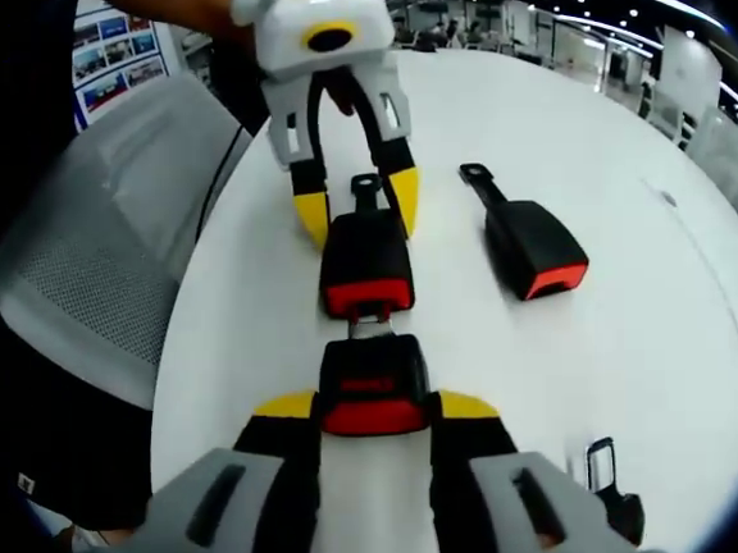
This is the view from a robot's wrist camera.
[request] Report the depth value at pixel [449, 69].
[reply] About 60.8 cm.
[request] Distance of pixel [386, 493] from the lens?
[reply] About 9.7 cm.
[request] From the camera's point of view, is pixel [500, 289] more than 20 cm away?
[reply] No.
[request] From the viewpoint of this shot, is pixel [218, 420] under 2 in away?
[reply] No.
